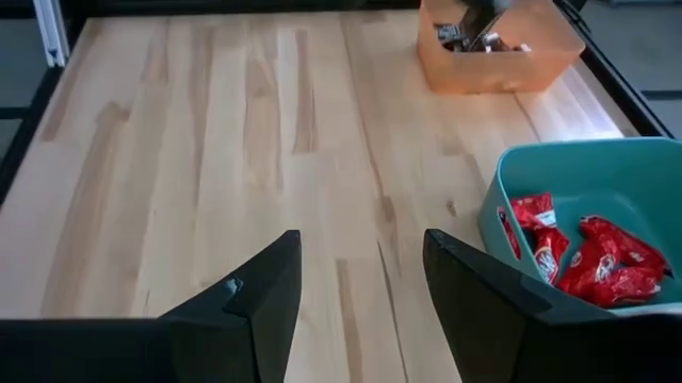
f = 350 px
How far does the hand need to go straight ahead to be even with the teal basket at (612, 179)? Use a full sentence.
In the pointing direction, the distance still to close between the jaws and the teal basket at (612, 179) is 23.9 centimeters.

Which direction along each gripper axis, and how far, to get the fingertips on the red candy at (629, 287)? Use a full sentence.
For the tool tip to get to the red candy at (629, 287), move it 24.1 centimeters right, 13.0 centimeters down and 15.3 centimeters forward.

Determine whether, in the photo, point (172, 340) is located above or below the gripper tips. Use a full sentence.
In the photo, point (172, 340) is below the gripper tips.

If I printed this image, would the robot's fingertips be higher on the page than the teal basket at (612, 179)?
No.

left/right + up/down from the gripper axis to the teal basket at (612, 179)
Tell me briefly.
Go 27.0 centimeters right and 6.0 centimeters down.

